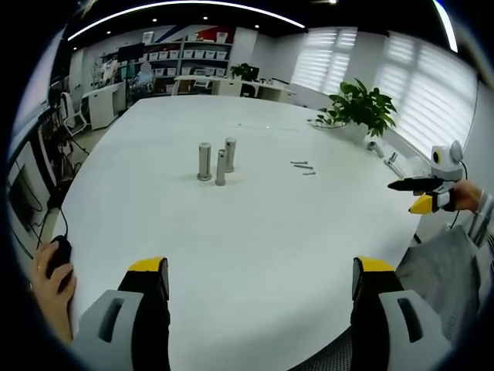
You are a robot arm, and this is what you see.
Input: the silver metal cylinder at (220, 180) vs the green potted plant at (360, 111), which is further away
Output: green potted plant
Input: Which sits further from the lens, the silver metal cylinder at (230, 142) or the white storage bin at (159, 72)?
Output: white storage bin
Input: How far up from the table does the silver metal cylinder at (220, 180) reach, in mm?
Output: 61
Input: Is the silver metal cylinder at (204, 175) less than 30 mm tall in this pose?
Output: no
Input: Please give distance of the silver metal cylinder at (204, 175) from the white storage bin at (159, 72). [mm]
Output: 5053
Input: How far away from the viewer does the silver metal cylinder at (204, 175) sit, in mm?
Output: 275
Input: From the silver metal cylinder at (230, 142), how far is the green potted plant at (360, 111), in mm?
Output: 767
